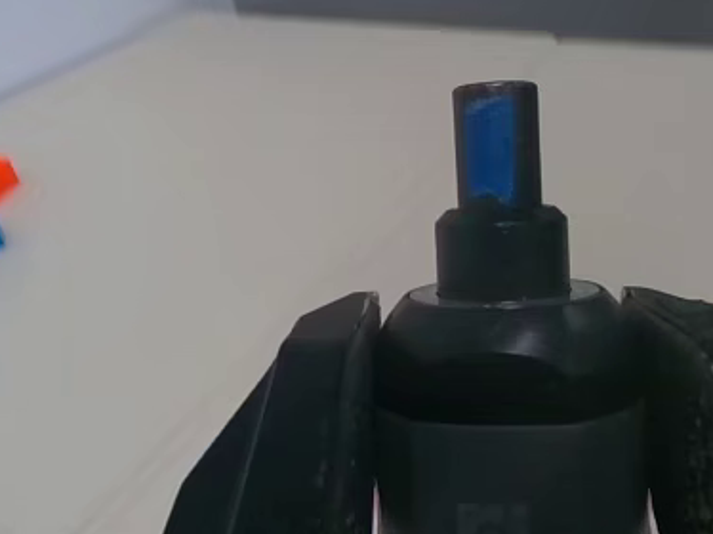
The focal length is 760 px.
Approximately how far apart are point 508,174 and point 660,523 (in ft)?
0.141

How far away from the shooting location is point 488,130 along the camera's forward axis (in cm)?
8.0

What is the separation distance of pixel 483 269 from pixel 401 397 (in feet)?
0.056

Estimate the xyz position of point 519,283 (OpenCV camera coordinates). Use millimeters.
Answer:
(18, 2, 84)

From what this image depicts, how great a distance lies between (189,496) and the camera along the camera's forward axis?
6.9 centimetres

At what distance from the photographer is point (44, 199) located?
50.6cm

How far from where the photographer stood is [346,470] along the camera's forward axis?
6.9cm

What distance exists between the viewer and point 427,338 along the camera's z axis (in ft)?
0.276

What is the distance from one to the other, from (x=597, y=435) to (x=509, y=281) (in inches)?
0.75

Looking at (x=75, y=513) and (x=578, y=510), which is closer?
(x=578, y=510)

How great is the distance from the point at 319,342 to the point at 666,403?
0.038m

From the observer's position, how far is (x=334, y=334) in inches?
3.31

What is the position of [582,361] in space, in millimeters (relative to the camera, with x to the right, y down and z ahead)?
(24, 10, 79)

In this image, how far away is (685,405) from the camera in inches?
2.92

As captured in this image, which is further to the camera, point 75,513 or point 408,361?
point 75,513

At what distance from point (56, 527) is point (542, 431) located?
25.0 centimetres

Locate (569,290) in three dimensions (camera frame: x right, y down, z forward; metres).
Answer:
(0.025, 0.003, 0.087)

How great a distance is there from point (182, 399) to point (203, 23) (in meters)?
0.578

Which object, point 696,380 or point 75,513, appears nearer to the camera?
point 696,380

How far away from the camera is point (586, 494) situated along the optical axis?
0.079 meters

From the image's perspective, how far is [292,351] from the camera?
0.081 metres
